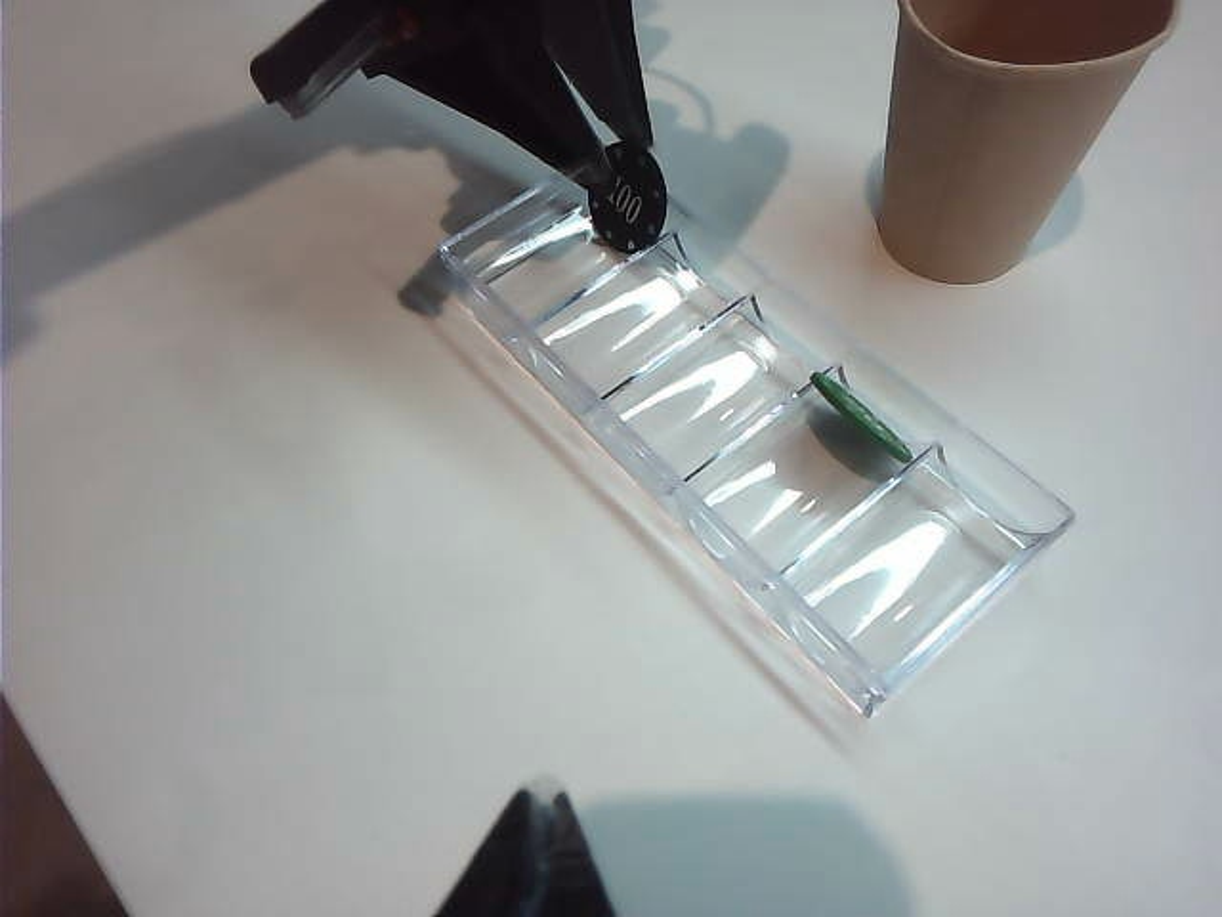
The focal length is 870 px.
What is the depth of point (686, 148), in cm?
35.6
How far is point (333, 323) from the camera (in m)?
0.322
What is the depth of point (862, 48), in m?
0.380
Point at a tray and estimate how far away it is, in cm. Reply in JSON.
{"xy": [867, 554], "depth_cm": 26.1}
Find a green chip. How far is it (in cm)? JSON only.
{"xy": [842, 400], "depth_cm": 26.4}
